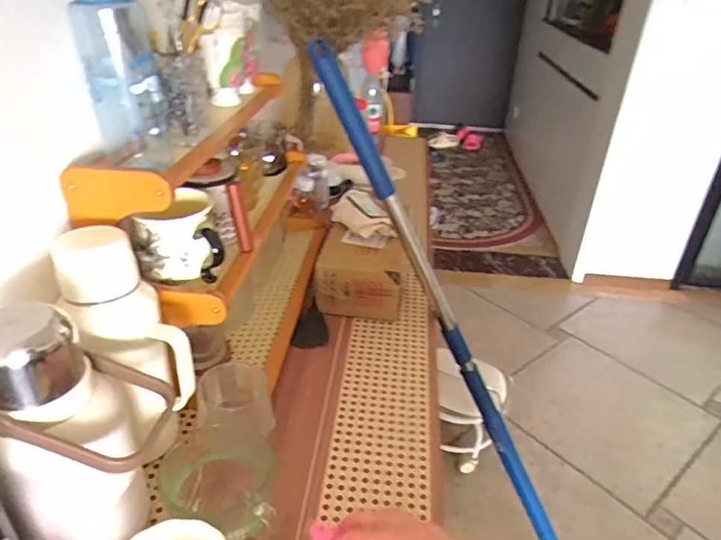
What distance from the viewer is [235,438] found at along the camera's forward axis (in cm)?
52.8

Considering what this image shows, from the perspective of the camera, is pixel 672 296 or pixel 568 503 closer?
pixel 568 503

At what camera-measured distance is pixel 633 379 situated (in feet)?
5.462

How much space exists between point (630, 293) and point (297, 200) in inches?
59.37

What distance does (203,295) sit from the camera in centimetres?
54.7

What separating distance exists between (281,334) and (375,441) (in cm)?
20.4

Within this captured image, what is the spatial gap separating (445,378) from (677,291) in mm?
1107

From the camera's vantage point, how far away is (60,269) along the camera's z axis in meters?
0.451

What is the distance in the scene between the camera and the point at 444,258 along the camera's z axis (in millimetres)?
2287

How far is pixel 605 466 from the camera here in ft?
4.752

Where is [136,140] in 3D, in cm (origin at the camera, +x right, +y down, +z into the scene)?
(-21.2, -12.2, 49.8)

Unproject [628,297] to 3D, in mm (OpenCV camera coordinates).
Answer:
(994, 100, 1946)

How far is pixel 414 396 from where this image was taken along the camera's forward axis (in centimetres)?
66.8

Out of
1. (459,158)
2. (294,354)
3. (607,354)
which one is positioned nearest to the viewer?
(294,354)

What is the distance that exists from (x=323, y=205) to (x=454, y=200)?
1652 mm

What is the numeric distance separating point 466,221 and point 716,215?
100.6 cm

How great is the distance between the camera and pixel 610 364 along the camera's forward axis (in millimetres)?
1729

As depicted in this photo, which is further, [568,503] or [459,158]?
[459,158]

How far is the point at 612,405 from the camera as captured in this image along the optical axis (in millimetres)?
1612

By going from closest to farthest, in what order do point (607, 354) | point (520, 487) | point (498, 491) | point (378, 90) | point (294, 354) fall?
point (294, 354)
point (520, 487)
point (378, 90)
point (498, 491)
point (607, 354)

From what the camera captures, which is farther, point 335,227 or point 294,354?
point 335,227

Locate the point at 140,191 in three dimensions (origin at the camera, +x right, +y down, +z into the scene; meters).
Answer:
(-0.205, -0.073, 0.488)

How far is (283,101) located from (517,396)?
3.734 feet
